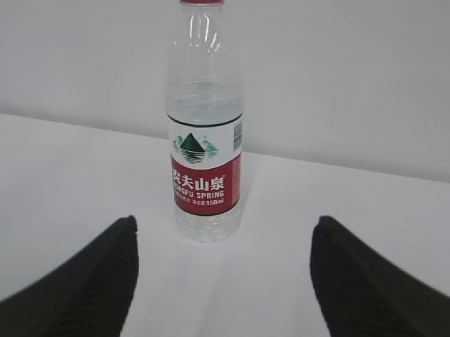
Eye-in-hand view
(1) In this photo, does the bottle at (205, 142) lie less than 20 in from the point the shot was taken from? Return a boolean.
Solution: true
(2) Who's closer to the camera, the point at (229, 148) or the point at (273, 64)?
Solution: point at (229, 148)
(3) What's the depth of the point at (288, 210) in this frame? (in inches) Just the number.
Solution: 14.7
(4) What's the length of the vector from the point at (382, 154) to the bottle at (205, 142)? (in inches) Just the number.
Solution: 10.8
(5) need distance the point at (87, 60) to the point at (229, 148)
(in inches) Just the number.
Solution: 12.3
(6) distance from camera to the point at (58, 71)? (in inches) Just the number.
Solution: 20.1
